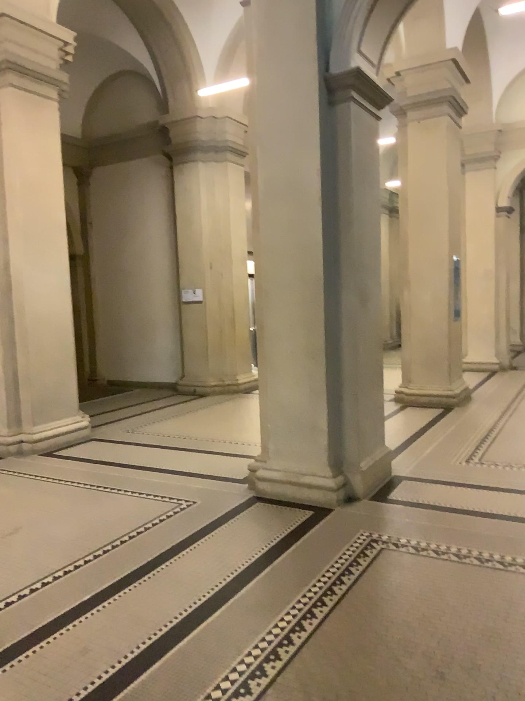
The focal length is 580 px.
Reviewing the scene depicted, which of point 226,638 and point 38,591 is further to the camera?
point 38,591

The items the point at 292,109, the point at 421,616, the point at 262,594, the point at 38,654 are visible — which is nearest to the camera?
the point at 38,654

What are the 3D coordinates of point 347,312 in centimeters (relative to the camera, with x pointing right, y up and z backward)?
(65, 23, -441)

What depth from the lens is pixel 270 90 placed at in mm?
4414

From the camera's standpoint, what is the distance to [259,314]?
183 inches

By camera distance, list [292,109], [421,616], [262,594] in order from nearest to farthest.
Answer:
[421,616] → [262,594] → [292,109]

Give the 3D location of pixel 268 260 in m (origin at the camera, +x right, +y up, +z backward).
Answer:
(0.05, 0.64, -4.53)

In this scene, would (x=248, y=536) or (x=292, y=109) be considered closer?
(x=248, y=536)

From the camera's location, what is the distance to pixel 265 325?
4605 mm

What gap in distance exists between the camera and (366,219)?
4.51 metres

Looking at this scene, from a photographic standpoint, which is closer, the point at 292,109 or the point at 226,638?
the point at 226,638

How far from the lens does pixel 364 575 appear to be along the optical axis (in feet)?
10.6

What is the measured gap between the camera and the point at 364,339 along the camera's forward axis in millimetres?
4457

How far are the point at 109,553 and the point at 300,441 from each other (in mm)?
1641

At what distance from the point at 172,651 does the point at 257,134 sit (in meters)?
3.56

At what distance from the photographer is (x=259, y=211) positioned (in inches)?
179

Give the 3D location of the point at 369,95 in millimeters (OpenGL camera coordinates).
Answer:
(819, 1874, -4410)

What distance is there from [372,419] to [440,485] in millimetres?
814

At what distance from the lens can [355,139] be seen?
177 inches

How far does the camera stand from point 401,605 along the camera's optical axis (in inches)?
114

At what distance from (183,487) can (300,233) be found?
90.4 inches

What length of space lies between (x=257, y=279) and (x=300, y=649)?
277 centimetres

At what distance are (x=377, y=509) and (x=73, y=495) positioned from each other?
7.85ft
